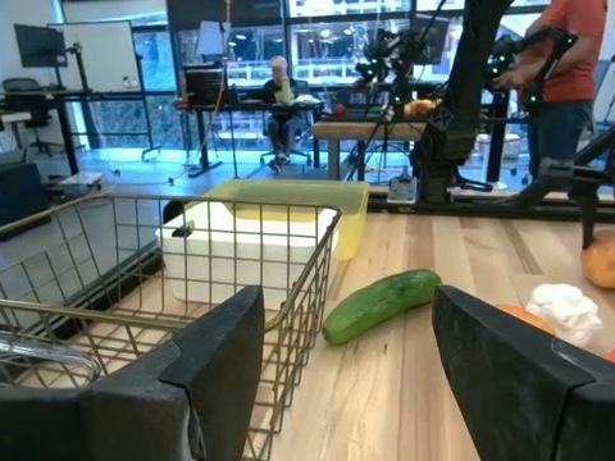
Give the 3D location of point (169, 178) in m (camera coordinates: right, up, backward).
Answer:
(-1.242, 0.467, -3.750)

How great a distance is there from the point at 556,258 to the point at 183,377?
1.967 ft

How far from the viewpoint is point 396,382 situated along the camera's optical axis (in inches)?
13.38

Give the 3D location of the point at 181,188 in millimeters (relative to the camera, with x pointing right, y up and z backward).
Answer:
(-1052, 347, -3469)

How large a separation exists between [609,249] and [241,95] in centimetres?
362.2

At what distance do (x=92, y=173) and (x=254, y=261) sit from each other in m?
3.969

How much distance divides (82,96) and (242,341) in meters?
4.229

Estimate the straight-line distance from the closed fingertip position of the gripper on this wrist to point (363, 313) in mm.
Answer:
296

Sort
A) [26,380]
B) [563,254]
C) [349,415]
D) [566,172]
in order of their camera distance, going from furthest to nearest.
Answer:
[563,254] → [566,172] → [26,380] → [349,415]

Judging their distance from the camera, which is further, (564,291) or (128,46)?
(128,46)

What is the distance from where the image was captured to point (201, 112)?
12.522ft

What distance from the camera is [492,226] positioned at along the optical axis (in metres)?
0.668

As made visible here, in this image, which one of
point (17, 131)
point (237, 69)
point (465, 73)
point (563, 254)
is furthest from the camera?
point (237, 69)

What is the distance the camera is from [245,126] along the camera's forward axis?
403.9cm

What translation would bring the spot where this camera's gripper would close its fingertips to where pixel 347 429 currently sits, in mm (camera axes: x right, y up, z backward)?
(18, -123, -187)

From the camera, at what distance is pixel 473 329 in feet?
0.272

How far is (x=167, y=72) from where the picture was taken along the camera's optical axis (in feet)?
13.952

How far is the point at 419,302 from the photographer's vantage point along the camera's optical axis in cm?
43.8

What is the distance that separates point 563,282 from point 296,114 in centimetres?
350.2

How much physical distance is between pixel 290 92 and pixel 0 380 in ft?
11.724

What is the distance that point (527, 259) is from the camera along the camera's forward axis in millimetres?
550

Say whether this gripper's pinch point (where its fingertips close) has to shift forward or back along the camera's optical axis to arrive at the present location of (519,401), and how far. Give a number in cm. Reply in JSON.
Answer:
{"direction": "back", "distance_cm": 4.1}

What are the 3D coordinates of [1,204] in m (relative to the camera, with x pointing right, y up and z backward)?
(-2.355, 0.202, -3.183)

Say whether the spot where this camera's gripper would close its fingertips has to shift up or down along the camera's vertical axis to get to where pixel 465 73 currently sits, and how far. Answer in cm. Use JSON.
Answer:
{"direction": "up", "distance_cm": 25.6}

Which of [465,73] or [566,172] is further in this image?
[465,73]

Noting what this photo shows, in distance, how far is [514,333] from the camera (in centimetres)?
7.5

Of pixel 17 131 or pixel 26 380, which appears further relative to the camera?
pixel 17 131
